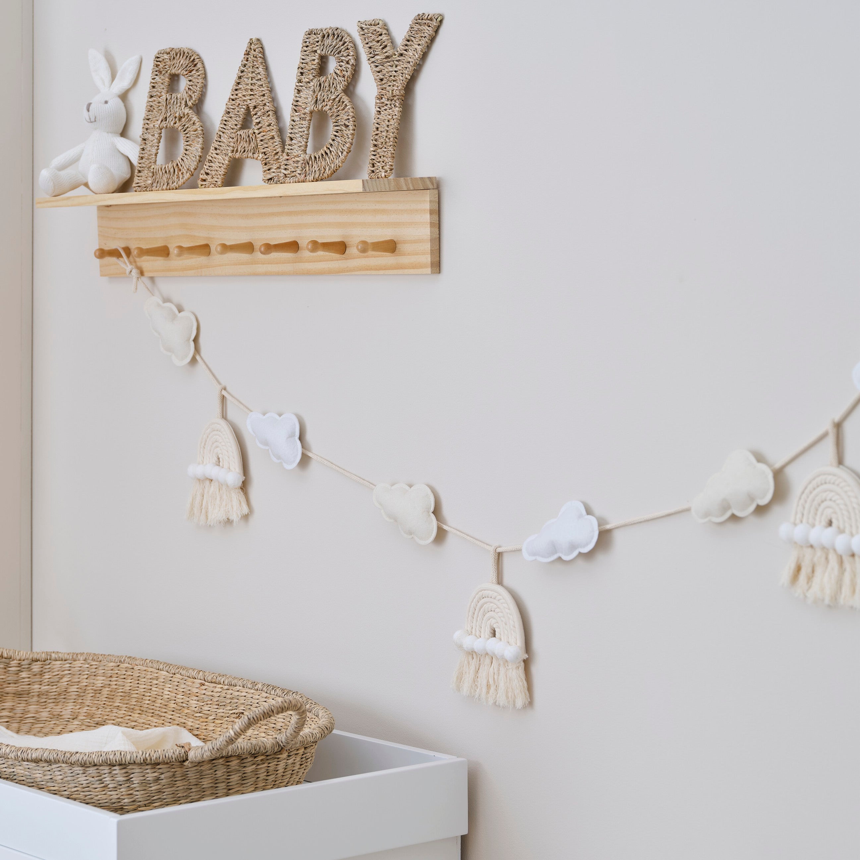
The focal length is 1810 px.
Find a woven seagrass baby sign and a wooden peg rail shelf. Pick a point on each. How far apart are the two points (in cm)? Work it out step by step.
Woven seagrass baby sign: at (266, 112), depth ≈ 250.6 cm
Wooden peg rail shelf: at (270, 228), depth ≈ 252.8 cm
Gap across the image ≈ 15.8 cm
Depth gap = 252.8 − 250.6 = 2.2 cm
Straight-line distance = √(gap across the image² + depth gap²) = √(15.8² + 2.2²) = 16.0 cm
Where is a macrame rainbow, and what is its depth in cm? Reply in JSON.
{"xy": [492, 649], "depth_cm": 226.3}
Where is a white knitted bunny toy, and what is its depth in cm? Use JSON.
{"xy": [102, 138], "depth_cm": 276.0}
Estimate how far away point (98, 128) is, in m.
2.77
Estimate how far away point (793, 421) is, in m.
2.02
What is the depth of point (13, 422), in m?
3.00
